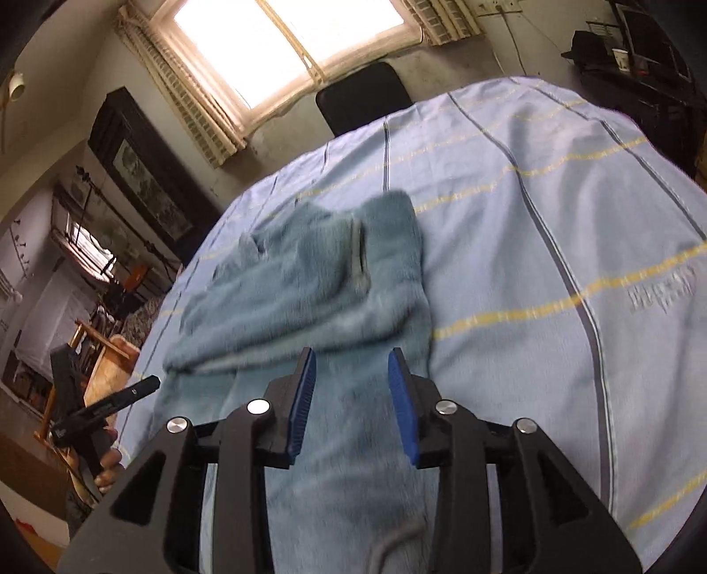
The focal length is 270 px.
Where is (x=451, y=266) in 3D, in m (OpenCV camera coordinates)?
(0.079, -0.018, 0.203)

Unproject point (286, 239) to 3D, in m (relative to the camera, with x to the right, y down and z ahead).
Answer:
(-0.079, -0.062, 0.331)

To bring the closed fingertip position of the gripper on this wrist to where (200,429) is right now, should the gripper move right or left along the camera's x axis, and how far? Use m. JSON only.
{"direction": "left", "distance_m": 0.048}

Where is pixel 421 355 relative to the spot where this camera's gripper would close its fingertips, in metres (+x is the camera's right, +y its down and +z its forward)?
(0.043, 0.004, 0.031)

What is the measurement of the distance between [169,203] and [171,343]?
1.616 meters

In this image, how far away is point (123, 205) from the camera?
5.188 ft

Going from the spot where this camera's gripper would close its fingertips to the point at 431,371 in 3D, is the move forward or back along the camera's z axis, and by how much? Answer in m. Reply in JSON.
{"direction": "forward", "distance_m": 0.031}

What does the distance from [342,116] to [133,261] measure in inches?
103.44

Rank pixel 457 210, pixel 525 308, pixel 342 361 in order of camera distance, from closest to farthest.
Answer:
1. pixel 525 308
2. pixel 342 361
3. pixel 457 210

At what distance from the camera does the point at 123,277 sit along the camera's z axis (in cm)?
256.2

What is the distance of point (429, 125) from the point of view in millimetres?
416

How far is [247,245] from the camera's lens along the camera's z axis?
370 mm

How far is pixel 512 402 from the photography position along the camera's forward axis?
120mm

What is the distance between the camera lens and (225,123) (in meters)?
1.170

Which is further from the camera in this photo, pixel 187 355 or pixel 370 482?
pixel 187 355

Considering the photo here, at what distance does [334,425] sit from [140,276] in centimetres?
311.2

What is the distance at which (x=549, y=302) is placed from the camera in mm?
140

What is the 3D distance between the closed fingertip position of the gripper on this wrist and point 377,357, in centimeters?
4.1

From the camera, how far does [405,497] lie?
0.342 feet

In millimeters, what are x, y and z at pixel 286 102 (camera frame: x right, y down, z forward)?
(-335, -991, 1171)

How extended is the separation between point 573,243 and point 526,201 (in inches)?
2.52

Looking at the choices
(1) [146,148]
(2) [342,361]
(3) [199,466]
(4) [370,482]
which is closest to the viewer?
(3) [199,466]

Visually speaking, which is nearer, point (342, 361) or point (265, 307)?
point (342, 361)

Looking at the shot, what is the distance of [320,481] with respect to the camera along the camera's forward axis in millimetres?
125

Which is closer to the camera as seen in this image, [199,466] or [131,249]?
[199,466]

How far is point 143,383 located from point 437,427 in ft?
1.081

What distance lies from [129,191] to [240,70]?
4.077 feet
